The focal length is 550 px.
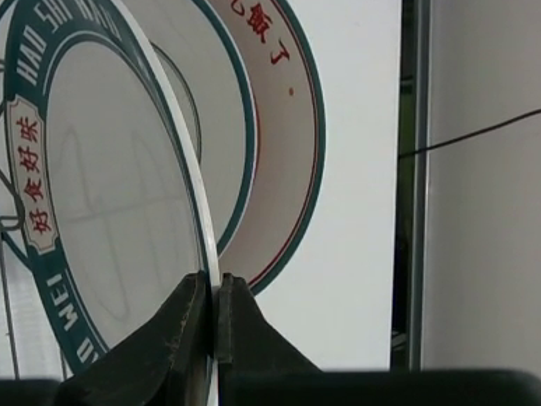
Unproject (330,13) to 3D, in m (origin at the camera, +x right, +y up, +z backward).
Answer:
(0.061, 0.195, -0.573)

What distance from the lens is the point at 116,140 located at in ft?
0.616

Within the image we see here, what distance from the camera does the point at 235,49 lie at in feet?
0.790

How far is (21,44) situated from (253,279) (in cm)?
13.5

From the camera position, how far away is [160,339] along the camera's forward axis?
0.094m

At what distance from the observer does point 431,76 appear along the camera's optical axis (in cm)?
90.1

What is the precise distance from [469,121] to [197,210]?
0.807 metres

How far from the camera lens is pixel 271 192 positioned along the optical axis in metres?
0.248

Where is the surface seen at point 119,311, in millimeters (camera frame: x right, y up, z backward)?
(-56, -40, -198)

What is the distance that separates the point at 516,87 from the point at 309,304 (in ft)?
1.594

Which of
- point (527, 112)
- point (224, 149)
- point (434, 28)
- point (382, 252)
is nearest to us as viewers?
point (224, 149)

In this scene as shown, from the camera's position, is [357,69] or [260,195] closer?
[260,195]

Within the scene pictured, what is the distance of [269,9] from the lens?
0.815 ft

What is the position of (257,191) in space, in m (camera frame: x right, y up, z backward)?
(-0.006, 0.005, -0.250)

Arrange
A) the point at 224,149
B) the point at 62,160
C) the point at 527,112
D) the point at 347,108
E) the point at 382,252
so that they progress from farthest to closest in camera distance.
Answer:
the point at 527,112
the point at 382,252
the point at 347,108
the point at 224,149
the point at 62,160

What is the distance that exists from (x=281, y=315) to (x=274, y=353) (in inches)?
18.17

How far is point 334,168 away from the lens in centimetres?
59.4

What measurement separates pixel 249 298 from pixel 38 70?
13.7 cm

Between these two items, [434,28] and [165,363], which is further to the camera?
[434,28]

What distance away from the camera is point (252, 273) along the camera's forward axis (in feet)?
0.807

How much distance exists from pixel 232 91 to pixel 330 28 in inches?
14.32

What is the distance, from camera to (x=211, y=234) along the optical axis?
0.459ft
